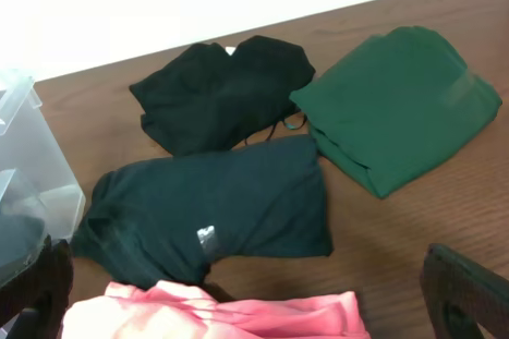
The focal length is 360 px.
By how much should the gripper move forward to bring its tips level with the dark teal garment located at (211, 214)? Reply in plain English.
Estimated 0.144 meters.

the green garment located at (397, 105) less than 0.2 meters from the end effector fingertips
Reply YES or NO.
NO

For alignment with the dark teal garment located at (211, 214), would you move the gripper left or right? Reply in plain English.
Should be left.

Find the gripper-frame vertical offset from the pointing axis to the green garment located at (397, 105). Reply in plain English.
The gripper's vertical error to the green garment located at (397, 105), expressed in its own frame, is 0.027 meters down.

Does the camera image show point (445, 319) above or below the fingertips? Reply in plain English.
In the camera image, point (445, 319) is below the fingertips.

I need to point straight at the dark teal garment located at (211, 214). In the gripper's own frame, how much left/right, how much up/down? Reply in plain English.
Move 0.026 meters to the left and 0.086 meters down.

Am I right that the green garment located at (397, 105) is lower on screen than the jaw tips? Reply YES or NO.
NO.

